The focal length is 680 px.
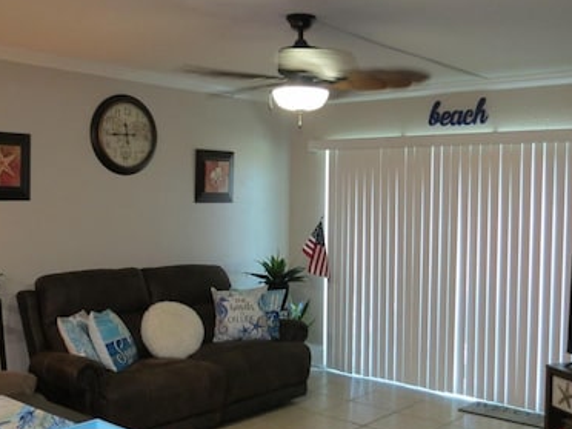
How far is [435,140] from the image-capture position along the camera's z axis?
17.6ft

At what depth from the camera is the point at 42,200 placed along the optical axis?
4743 mm

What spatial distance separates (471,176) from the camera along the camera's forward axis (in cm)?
523

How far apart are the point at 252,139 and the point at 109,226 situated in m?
1.67

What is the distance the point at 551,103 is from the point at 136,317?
3387 mm

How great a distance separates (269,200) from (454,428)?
2730 mm

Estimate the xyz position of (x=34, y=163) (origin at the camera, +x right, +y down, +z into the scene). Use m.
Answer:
(-1.72, -0.35, 4.69)

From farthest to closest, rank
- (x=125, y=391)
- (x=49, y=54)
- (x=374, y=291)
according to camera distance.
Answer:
(x=374, y=291) > (x=49, y=54) > (x=125, y=391)

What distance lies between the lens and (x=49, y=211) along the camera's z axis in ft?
15.7

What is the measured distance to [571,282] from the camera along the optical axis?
4.52 m

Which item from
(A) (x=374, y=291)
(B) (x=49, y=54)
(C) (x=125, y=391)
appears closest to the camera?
(C) (x=125, y=391)

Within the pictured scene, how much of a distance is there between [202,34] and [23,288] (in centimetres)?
216

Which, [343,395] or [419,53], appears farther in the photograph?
[343,395]

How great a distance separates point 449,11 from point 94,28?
6.40 ft

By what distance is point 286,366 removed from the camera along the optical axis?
4955 mm

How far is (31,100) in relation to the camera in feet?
15.3

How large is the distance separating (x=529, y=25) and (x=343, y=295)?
10.3 feet

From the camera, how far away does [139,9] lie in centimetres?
342

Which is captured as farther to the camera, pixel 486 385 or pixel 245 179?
pixel 245 179

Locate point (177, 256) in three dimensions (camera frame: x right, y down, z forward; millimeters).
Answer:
(-901, 347, 5643)

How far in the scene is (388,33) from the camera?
374cm

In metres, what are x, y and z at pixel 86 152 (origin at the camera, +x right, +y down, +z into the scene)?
(-1.46, -0.45, 4.99)
